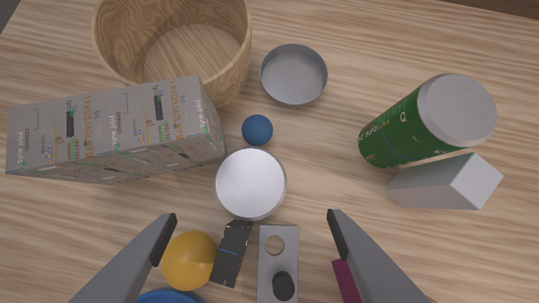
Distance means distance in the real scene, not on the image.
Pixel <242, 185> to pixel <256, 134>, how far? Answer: 6 centimeters
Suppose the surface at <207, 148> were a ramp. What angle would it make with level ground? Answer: 90°
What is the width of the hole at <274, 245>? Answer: 2 centimeters
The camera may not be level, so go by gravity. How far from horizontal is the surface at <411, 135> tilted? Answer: 90°
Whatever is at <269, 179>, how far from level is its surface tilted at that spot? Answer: 0°
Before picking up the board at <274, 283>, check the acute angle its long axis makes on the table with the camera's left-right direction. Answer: 88°
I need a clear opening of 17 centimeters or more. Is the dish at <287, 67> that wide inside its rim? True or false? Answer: False
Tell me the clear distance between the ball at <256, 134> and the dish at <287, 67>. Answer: 3 centimeters
